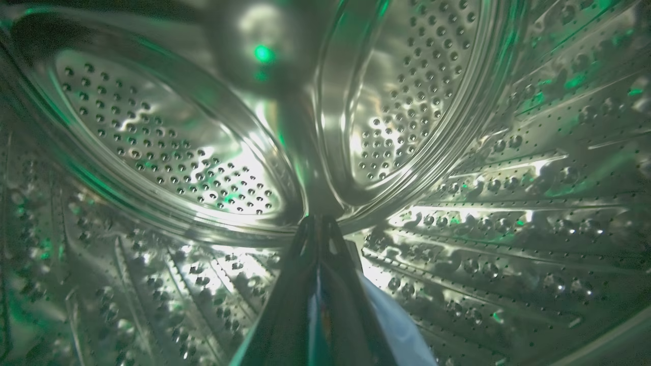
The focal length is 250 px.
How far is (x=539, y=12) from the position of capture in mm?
204

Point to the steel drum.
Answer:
(153,153)
